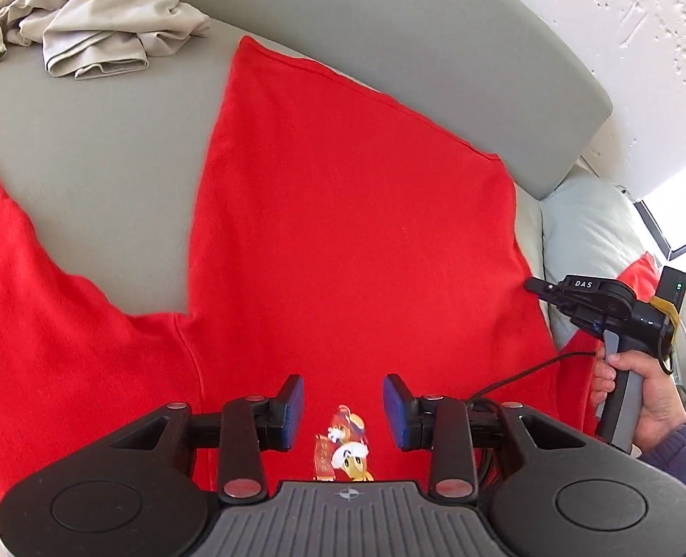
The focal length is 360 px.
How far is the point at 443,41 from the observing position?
0.41 m

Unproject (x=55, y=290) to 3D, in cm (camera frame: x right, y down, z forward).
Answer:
(-14.3, 0.4, 13.6)

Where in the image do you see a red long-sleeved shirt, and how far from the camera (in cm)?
(347, 246), 27.1 cm

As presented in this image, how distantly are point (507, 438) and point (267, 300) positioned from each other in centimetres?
16.4

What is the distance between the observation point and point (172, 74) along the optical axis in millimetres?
270

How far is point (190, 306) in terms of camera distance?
17.6 cm

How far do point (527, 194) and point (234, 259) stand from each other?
0.49m

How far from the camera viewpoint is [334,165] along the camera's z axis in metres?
0.31

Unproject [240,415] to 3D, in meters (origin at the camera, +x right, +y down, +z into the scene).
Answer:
(-0.027, 0.036, 0.088)

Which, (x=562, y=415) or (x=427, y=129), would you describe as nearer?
(x=562, y=415)

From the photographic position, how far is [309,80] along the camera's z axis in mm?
351

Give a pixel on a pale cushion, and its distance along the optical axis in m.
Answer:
(590, 232), 0.466 m

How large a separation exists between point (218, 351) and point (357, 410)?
90 mm

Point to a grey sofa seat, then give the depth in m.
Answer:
(104,198), 0.191 m

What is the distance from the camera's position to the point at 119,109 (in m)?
0.23

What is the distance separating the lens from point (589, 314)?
302 millimetres

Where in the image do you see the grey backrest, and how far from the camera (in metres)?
(444,52), 0.416 metres

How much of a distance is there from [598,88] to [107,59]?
2.234ft

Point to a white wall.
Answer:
(638, 28)

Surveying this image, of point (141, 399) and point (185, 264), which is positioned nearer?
point (141, 399)

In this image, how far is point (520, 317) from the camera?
34.5 cm
